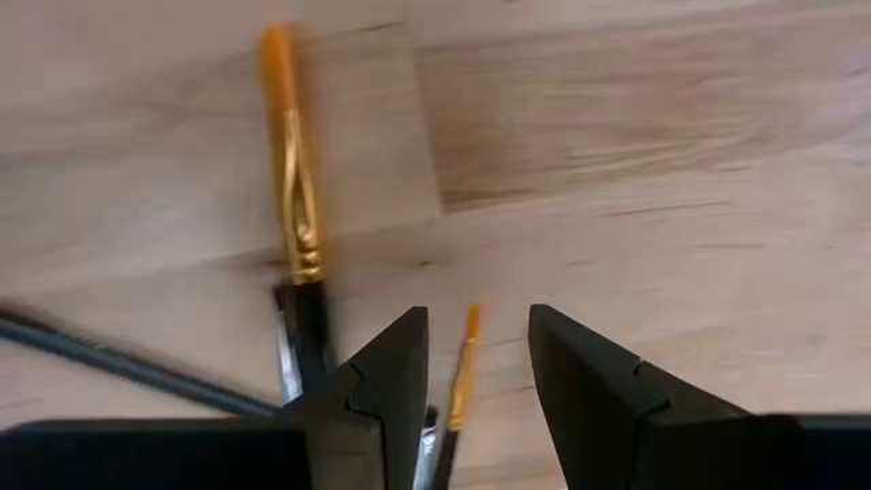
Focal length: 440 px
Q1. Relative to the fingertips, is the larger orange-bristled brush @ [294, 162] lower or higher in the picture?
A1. higher

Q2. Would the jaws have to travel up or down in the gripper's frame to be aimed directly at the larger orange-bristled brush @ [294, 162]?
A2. up

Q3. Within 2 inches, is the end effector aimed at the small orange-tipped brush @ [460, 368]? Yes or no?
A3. yes

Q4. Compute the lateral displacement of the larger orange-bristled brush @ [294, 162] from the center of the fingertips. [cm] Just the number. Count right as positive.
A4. -4.5

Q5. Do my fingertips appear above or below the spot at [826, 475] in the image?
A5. above

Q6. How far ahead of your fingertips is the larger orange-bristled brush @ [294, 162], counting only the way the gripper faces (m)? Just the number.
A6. 0.006

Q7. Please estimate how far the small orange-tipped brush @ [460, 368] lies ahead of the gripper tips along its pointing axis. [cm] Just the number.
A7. 0.6

